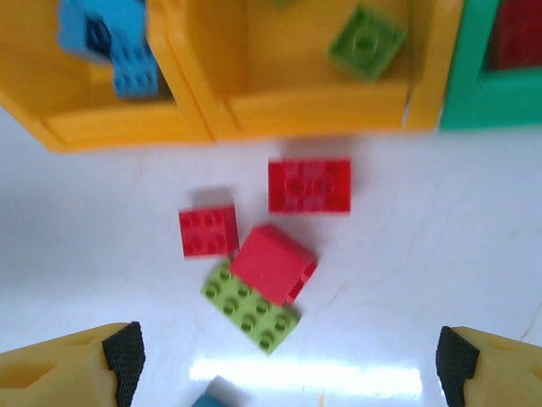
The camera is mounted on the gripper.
### If a marble started at the green bin at pixel 467,81 and rolled straight toward the right edge of the photo, would it cross the photo's centre line?
No.

### If the robot turned its wrist camera as little as possible so that the green bin at pixel 467,81 ended up dead centre, would it turn left or right?
Right.

